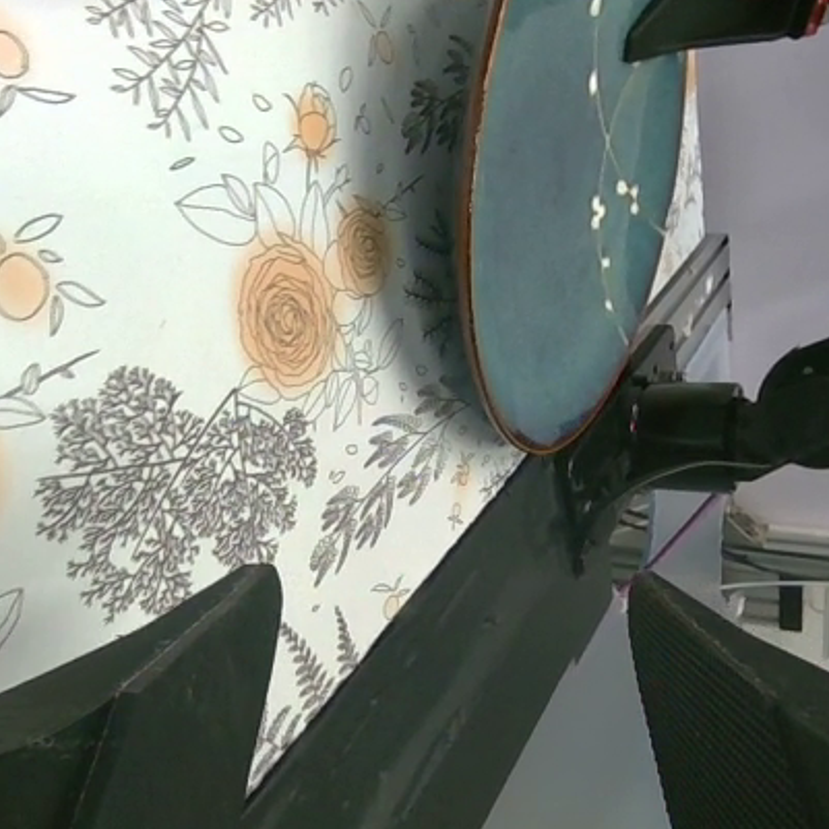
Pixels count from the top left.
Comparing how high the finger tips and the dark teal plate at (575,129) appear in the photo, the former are lower.
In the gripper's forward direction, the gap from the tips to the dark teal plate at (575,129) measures 24.3 centimeters.
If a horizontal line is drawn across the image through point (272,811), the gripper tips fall above it.
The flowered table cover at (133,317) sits 9.2 centimeters from the gripper's fingertips.
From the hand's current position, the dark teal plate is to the right.
